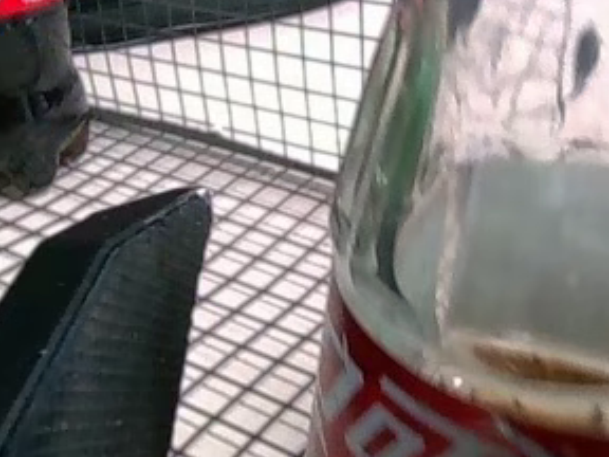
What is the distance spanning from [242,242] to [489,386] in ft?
0.723

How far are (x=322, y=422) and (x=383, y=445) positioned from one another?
0.45 inches

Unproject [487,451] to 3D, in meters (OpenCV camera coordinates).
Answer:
(0.016, 0.019, 0.073)

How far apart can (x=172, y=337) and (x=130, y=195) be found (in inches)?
9.34

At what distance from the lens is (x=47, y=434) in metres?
0.066

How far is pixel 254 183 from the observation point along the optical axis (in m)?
0.327

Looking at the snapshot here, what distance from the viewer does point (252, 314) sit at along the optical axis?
252 millimetres

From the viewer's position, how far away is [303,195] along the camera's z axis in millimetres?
316

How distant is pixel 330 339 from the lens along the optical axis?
88 mm

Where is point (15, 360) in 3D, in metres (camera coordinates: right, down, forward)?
(-0.021, 0.010, 0.067)

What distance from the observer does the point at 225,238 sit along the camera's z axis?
292mm

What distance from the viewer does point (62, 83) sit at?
1.029ft

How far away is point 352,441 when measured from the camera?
0.087 metres

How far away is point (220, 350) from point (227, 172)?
11.2cm

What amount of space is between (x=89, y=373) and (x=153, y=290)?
1.5 cm

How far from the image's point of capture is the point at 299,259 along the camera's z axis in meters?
0.277

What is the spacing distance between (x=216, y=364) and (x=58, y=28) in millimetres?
142

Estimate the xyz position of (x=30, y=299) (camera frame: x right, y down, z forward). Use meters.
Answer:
(-0.022, 0.006, 0.073)
